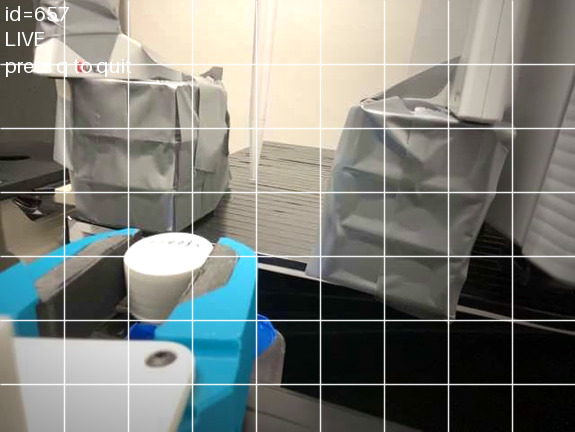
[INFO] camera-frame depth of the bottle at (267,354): 0.226 m.
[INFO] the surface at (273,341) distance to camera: 0.232 m.
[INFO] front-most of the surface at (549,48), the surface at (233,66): The surface at (549,48).
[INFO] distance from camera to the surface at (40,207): 0.358 m.
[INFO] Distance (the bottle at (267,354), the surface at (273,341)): 0.008 m.
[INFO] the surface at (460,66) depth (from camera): 0.229 m.
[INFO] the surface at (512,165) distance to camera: 0.247 m.
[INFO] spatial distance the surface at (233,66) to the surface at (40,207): 0.562 m.
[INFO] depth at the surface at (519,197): 0.235 m.
